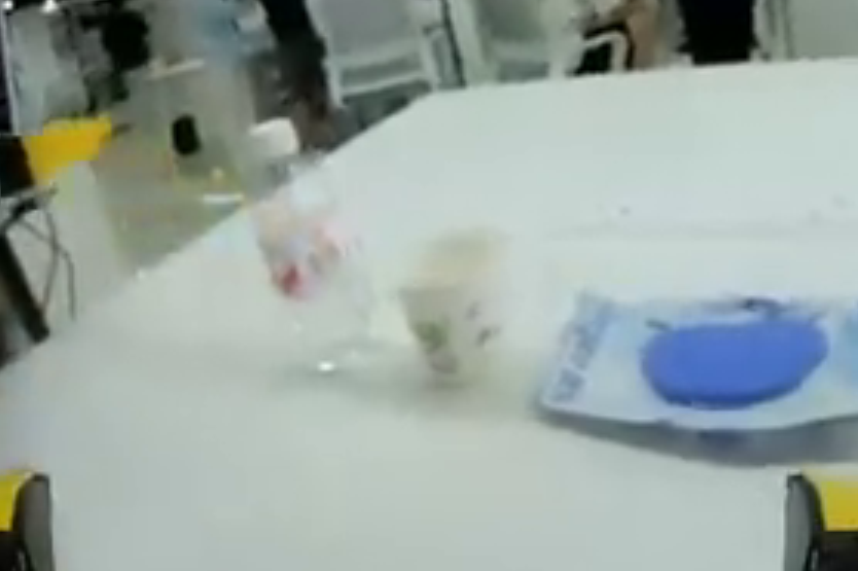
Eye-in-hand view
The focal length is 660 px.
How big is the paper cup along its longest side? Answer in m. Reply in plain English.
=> Maybe 0.092m.
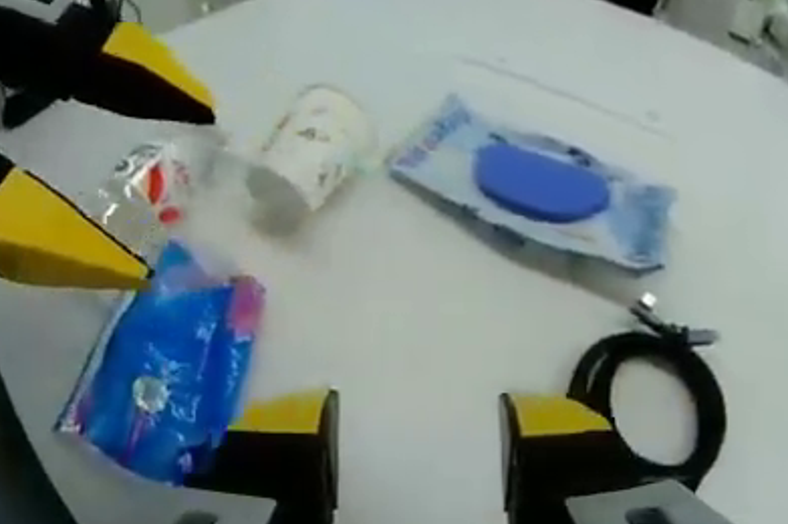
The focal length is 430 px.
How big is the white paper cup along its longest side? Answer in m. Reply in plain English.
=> Maybe 0.098m.
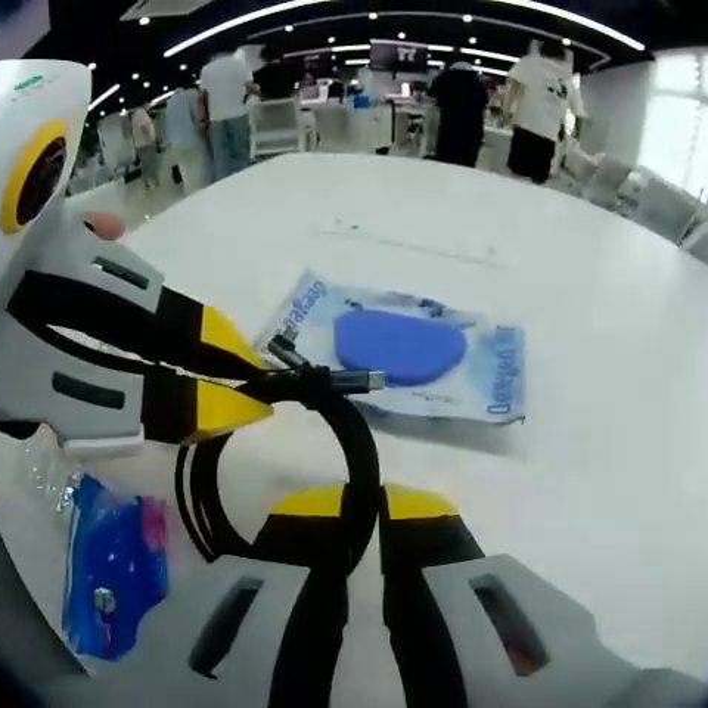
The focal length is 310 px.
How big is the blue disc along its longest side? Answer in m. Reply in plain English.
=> Maybe 0.099m.
